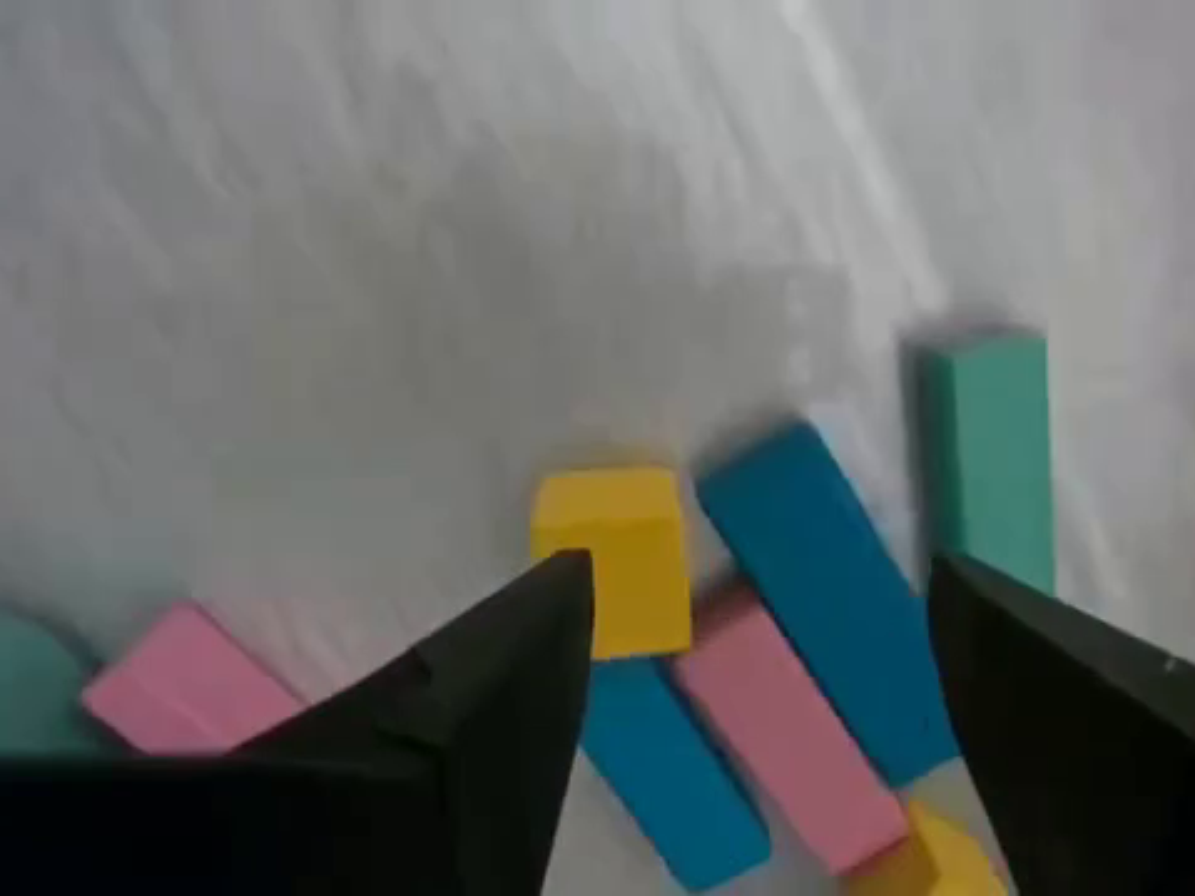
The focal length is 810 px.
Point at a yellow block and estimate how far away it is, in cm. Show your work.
Position in the image: (608, 513)
Endpoints: (601, 468), (620, 654)
Size in pixels = √((620 - 601)² + (654 - 468)²) = 187 px
True size ≈ 4.0 cm
Distance = focal length · true size / size in pixels = 810 · 4.0 / 187 = 17.3 cm
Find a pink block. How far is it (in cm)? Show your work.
Position in the image: (743, 675)
Endpoints: (745, 762), (829, 704)
Size in pixels = √((829 - 745)² + (762 - 704)²) = 102 px
True size ≈ 2.5 cm
Distance = focal length · true size / size in pixels = 810 · 2.5 / 102 = 19.9 cm
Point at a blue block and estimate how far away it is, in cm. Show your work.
Position in the image: (780, 501)
Endpoints: (792, 638), (900, 572)
Size in pixels = √((900 - 792)² + (638 - 572)²) = 127 px
True size ≈ 3.0 cm
Distance = focal length · true size / size in pixels = 810 · 3.0 / 127 = 19.1 cm
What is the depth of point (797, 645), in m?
0.191
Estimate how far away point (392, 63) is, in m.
0.161
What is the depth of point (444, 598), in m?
0.193
